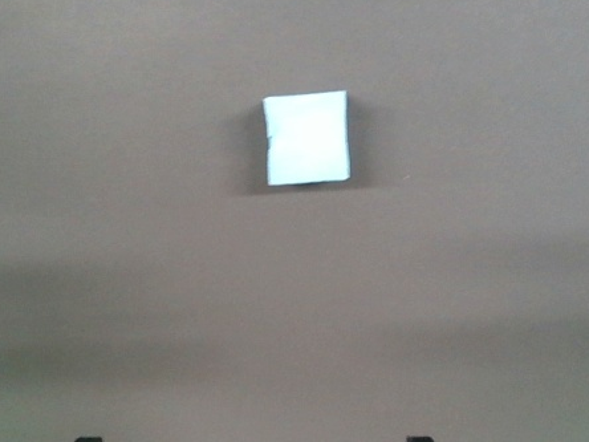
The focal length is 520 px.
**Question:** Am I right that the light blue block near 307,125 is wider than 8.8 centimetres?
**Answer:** nope

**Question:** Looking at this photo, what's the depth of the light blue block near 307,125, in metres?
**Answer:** about 0.378 metres

